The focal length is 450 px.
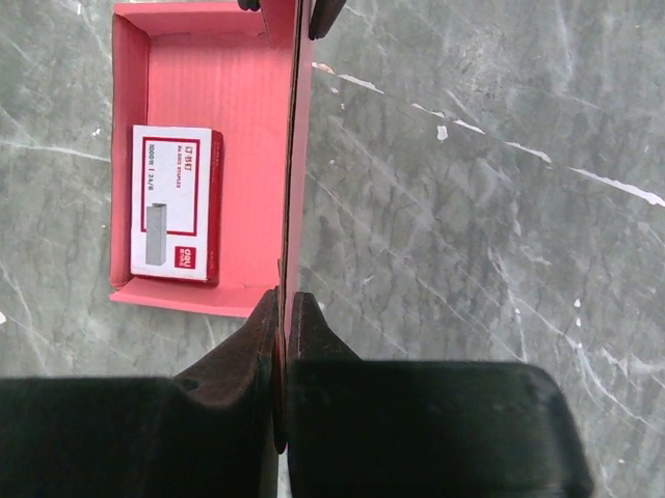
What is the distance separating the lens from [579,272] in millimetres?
257

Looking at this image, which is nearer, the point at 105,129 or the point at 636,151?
the point at 105,129

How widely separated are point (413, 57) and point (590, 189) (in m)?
0.12

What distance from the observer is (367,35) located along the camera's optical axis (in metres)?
0.23

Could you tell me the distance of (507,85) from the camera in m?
0.24

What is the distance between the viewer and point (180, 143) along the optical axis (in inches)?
7.69

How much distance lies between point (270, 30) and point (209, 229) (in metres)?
0.09

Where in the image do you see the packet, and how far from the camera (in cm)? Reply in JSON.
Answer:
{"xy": [173, 202], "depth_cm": 19.8}

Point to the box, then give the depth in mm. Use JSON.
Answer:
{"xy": [245, 126], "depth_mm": 210}

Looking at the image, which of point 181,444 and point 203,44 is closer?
point 181,444

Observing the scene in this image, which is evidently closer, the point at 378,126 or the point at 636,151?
the point at 378,126

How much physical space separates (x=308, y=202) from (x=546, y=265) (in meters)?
0.14

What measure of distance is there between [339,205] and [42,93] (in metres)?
0.16

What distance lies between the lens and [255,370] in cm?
8.1

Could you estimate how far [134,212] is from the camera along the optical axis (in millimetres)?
200

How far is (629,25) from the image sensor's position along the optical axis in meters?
0.25

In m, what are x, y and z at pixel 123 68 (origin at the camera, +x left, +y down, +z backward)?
(0.093, -0.080, -0.194)

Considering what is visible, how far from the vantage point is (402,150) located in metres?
0.24

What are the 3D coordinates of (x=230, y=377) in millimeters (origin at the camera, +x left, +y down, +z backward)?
(18, 22, -78)
